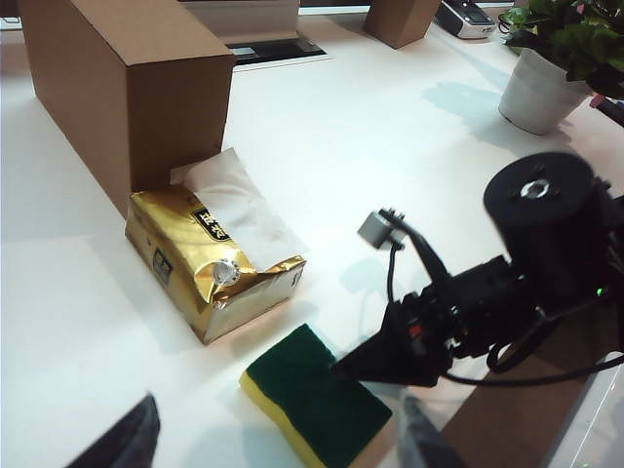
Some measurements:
Along the approach direction, how far is the tissue pack at 205,272 past the fingertips? Use cm.
Answer: approximately 22.7 centimetres
Sideways, where's the tissue pack at 205,272 compared to the fingertips? Use cm.
Answer: left 8.4 centimetres
Do I correct left or right to get aligned with the brown cardboard box at 133,77?
Answer: left
how far is the brown cardboard box at 133,77 off the gripper line vertically in the hand cam
Use cm.
Answer: up 2.4 centimetres
Determine the axial distance between the fingertips and the brown cardboard box at 133,77. Use cm.
Answer: approximately 26.5 centimetres
How far in front of the tool tip does the sponge sit along the tool axis, ignoring sideways offset? Use cm.
Answer: approximately 15.9 centimetres
